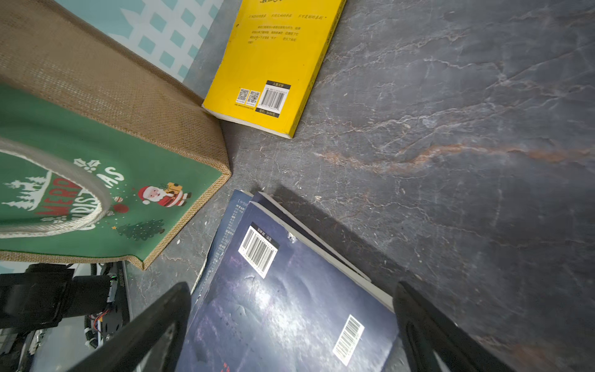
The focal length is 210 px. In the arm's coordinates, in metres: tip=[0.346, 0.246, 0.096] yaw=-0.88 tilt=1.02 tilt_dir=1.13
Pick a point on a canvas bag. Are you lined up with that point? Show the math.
Canvas bag: pixel (91, 107)
Going straight down, the gripper lands at: (339, 293)
Gap right in the image ≈ -0.178 m
Gap up in the image ≈ 0.141 m
Image right, in the arm's axes = (cos(yaw), sin(yaw)) = (cos(-0.88), sin(-0.88)) = (0.637, -0.771)
Image up, in the arm's axes = (-sin(yaw), cos(yaw)) = (0.771, 0.637)
Move = gap right * image right + gap up * image up = -0.178 * (0.637, -0.771) + 0.141 * (0.771, 0.637) = (-0.005, 0.227) m
Goal = tip + move = (0.346, 0.246) + (-0.005, 0.227) = (0.341, 0.473) m
Distance to move = sqrt((-0.005)^2 + 0.227^2) = 0.227 m
Lined up (within 0.02 m)? 0.227 >= 0.02, so no
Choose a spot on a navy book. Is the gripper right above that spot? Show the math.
Navy book: pixel (288, 313)
Going straight down, the gripper lands at: (339, 293)
Gap right in the image ≈ -0.040 m
Gap up in the image ≈ -0.014 m
Image right, in the arm's axes = (cos(yaw), sin(yaw)) = (cos(-0.88), sin(-0.88)) = (0.637, -0.771)
Image up, in the arm's axes = (-sin(yaw), cos(yaw)) = (0.771, 0.637)
Move = gap right * image right + gap up * image up = -0.040 * (0.637, -0.771) + (-0.014) * (0.771, 0.637) = (-0.036, 0.022) m
Goal = tip + move = (0.346, 0.246) + (-0.036, 0.022) = (0.310, 0.268) m
Distance to move = sqrt((-0.036)^2 + 0.022^2) = 0.042 m
Lined up (within 0.02 m)? 0.042 >= 0.02, so no
